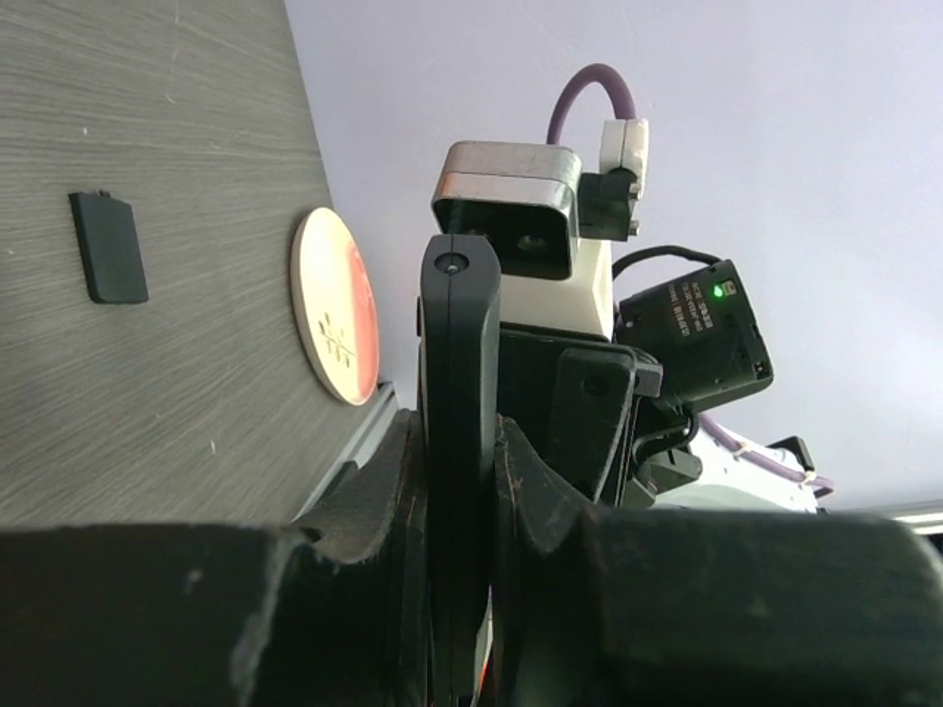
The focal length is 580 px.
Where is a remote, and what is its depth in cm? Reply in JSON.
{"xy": [456, 338], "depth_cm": 8.8}
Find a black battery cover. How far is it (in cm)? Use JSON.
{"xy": [109, 245], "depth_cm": 30.1}
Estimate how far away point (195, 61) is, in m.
0.421
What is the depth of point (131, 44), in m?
0.351
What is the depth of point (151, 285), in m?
0.335
